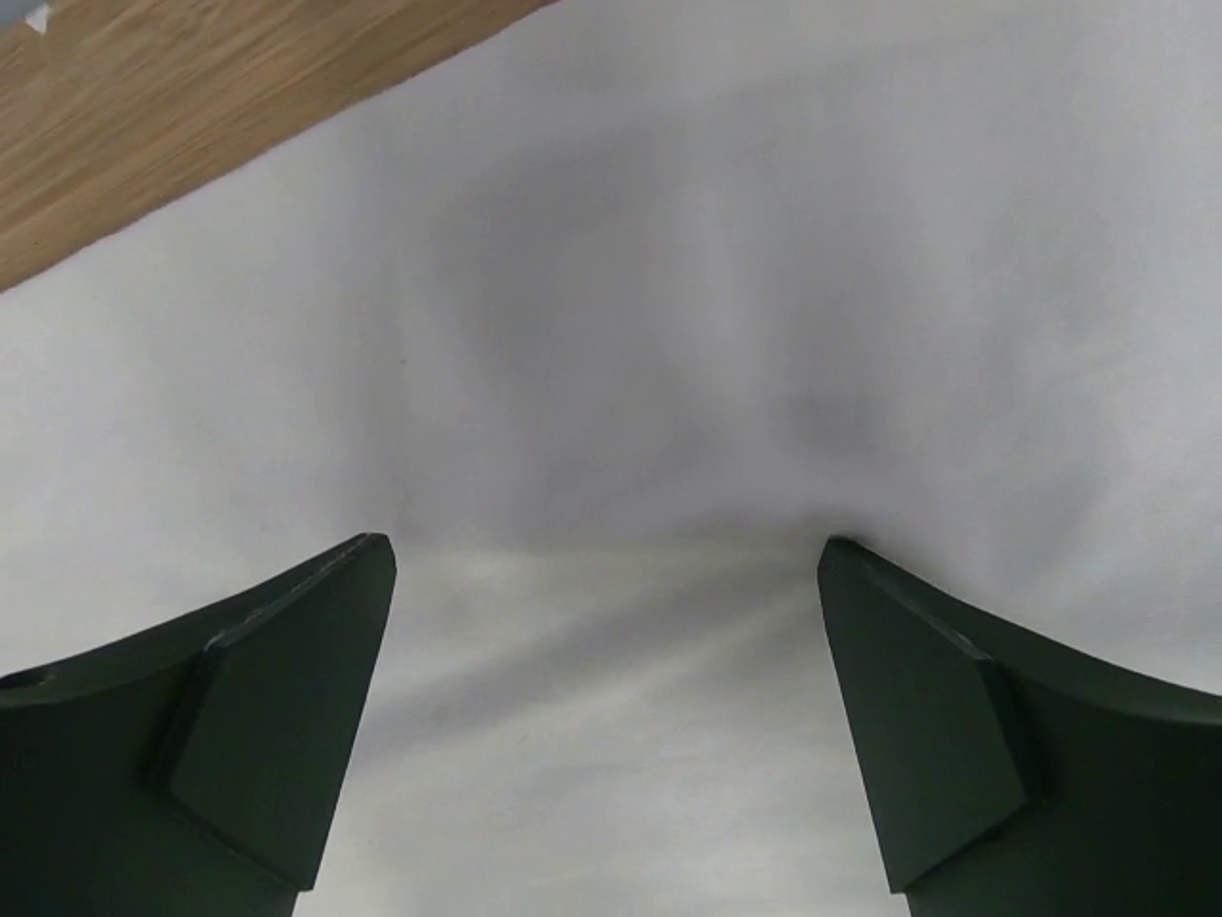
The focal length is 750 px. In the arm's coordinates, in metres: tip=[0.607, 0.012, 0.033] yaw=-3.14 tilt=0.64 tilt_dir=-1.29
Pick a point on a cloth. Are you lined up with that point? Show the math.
Cloth: at (673, 291)
Spot straight below the gripper: (612, 526)
Offset right in the image ≈ 0.011 m
Offset up in the image ≈ 0.050 m
Image right, in the arm's axes = (cos(yaw), sin(yaw)) = (cos(-3.14), sin(-3.14)) = (-1.000, -0.002)
Image up, in the arm's axes = (-sin(yaw), cos(yaw)) = (0.002, -1.000)
Move = offset right * image right + offset up * image up = 0.011 * (-1.000, -0.002) + 0.050 * (0.002, -1.000) = (-0.011, -0.050) m
Target = tip + move = (0.607, 0.012) + (-0.011, -0.050) = (0.596, -0.038) m
Length of the move = sqrt((-0.011)^2 + (-0.050)^2) = 0.051 m
Lined up (within 0.02 m)? 0.051 >= 0.02, so no
